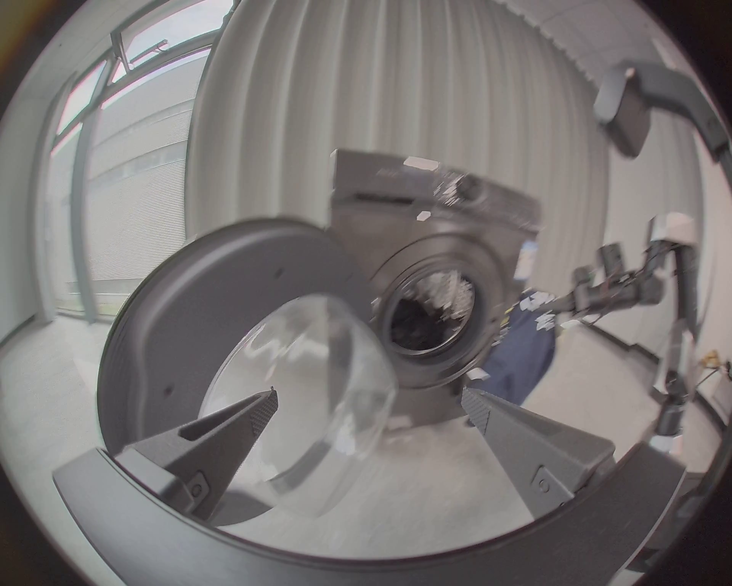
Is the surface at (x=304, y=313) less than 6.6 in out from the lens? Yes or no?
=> No
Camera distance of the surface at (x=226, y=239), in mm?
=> 124
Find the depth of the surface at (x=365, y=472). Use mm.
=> 487
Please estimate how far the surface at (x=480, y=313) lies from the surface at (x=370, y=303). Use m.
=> 0.363
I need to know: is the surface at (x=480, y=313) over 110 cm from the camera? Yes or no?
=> No
